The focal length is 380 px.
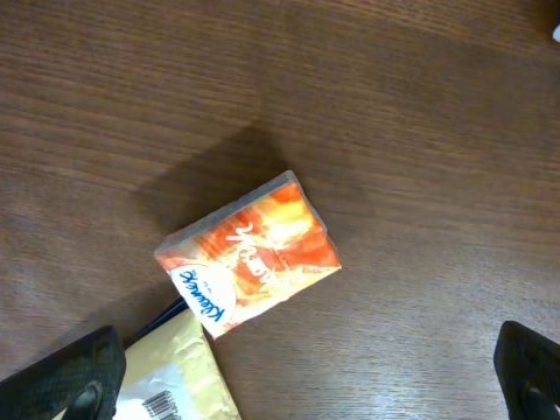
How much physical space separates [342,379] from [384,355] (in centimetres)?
3.0

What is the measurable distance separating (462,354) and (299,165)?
0.155 metres

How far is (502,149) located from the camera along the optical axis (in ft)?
0.651

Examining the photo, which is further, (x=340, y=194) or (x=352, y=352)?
(x=352, y=352)

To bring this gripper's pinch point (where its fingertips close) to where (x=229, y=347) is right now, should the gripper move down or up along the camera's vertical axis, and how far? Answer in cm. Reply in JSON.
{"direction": "down", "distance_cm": 4.4}

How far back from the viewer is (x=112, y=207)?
20.0 centimetres

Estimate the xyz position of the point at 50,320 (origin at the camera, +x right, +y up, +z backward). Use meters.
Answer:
(-0.122, -0.059, -0.212)

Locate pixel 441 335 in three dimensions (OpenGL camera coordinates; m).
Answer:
(0.098, -0.076, -0.222)

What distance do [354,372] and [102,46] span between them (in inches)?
8.70

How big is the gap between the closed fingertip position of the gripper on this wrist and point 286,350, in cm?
13.5

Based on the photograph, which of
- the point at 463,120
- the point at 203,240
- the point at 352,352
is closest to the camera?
the point at 203,240

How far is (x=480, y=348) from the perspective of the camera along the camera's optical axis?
225 millimetres

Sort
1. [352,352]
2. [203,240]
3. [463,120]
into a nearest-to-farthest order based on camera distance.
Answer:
[203,240] < [463,120] < [352,352]

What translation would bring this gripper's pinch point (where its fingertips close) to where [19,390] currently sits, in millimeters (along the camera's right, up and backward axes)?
(-51, 4, 28)

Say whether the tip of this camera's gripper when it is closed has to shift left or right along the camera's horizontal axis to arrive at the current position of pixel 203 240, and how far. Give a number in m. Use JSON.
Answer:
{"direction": "left", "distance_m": 0.041}

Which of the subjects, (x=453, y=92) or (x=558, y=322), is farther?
(x=558, y=322)

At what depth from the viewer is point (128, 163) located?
0.642 feet

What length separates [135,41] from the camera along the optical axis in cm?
18.4

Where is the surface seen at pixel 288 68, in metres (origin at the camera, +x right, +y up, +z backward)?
(0.005, 0.070, -0.188)

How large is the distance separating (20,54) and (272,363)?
20.2 centimetres

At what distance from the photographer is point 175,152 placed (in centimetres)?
19.5

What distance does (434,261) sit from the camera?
0.694 feet

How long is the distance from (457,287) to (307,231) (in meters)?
0.107

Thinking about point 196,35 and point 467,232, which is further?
point 467,232

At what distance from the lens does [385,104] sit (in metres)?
0.192

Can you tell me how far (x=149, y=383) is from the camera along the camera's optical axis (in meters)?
0.189

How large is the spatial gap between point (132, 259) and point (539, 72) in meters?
0.239
